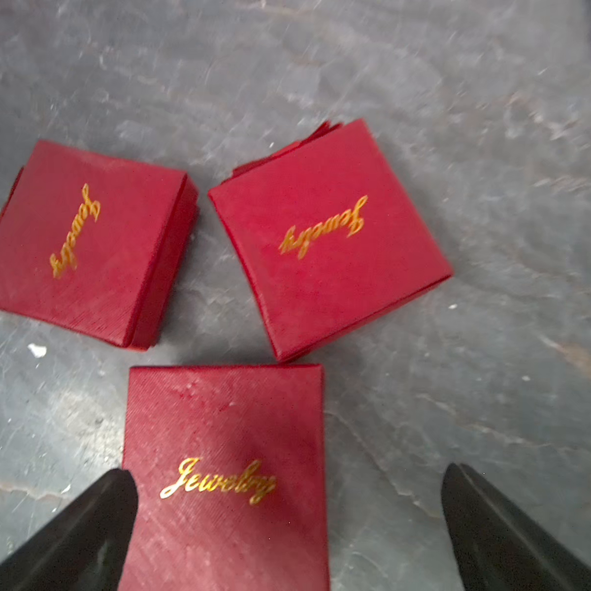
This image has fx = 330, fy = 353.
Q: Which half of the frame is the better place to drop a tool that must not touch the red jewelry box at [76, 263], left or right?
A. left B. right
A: B
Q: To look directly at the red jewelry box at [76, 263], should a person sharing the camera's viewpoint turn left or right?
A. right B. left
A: B
